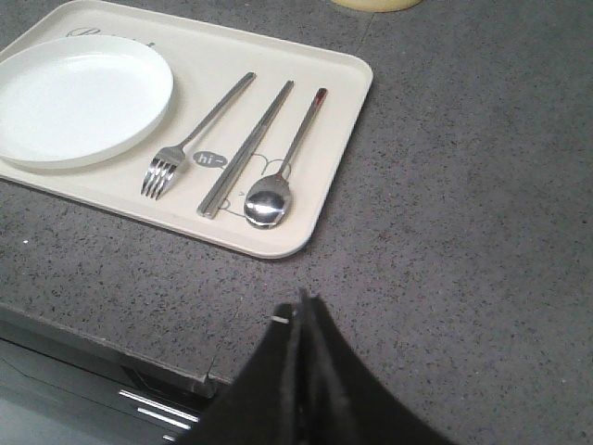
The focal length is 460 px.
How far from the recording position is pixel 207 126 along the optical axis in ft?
1.42

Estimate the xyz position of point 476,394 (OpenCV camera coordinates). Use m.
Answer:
(0.117, 0.116, 0.293)

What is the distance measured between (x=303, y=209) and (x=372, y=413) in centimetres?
31.0

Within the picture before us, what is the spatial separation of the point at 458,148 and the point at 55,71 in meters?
0.41

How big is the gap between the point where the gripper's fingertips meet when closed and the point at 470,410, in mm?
221

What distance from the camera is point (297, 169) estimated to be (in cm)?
40.3

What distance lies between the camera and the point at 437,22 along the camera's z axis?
0.56 metres

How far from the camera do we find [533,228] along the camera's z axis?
1.220 ft

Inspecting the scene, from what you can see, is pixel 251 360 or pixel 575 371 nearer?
pixel 251 360

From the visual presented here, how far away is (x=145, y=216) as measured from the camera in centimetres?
36.2

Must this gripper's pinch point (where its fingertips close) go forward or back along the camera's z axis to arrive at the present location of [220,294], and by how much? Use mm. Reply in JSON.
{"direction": "forward", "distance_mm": 215}

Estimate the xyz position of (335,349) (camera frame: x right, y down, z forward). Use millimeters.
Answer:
(8, 26, 88)

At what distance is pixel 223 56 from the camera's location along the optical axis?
501 mm

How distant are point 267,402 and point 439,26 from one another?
570 mm

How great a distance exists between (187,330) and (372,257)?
14.6 centimetres

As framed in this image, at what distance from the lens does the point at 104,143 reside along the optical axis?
0.41 m

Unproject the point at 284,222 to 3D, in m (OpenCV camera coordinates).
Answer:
(-0.007, 0.008, 0.368)

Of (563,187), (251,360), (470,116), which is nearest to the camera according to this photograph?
(251,360)

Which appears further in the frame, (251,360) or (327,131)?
(327,131)

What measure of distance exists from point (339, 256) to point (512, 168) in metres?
0.19

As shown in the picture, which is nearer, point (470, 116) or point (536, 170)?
point (536, 170)

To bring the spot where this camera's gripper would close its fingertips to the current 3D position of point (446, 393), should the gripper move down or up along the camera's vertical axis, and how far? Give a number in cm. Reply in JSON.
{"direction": "down", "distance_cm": 8.4}

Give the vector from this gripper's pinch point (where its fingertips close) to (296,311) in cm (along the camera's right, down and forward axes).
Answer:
(-0.2, -0.6, 0.3)

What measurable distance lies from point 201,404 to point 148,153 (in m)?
0.22

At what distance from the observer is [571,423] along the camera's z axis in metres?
0.28

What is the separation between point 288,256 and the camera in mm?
351

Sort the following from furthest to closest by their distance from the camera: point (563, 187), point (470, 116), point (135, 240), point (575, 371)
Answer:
point (470, 116)
point (563, 187)
point (135, 240)
point (575, 371)
